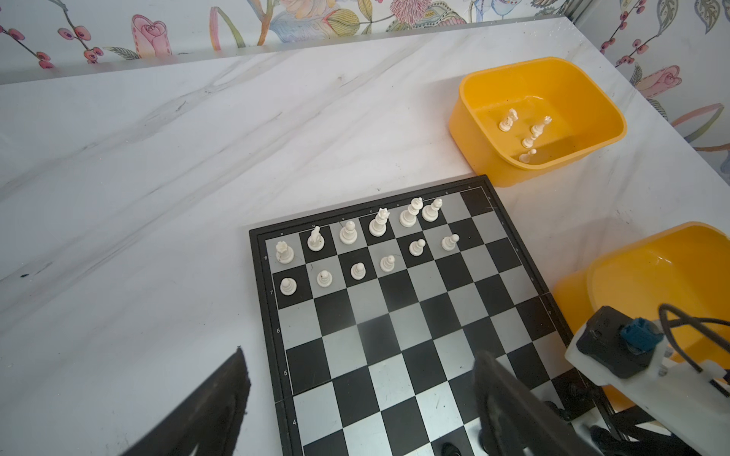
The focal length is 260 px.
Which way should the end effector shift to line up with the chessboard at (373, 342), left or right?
right
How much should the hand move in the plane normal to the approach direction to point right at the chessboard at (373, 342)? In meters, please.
right: 0.015m / down: 0.128m
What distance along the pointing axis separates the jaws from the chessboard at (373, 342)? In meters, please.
0.116m
